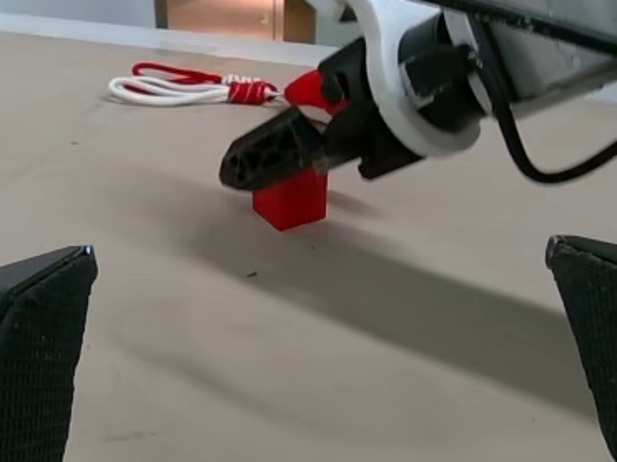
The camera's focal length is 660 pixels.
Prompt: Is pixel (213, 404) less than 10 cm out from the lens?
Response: No

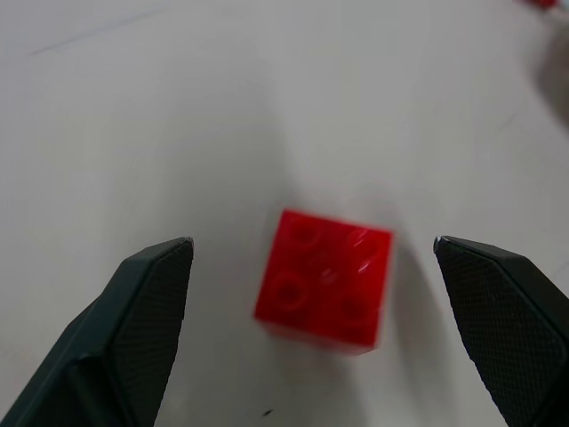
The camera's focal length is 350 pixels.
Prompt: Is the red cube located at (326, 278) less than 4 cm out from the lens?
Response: No

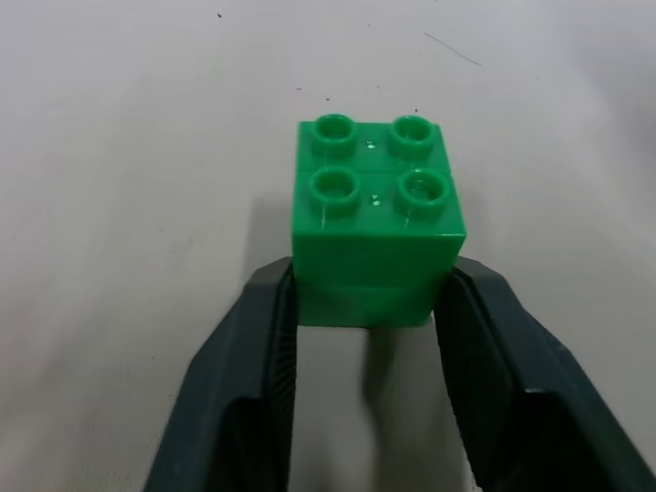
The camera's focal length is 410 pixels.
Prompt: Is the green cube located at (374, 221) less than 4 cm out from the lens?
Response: No

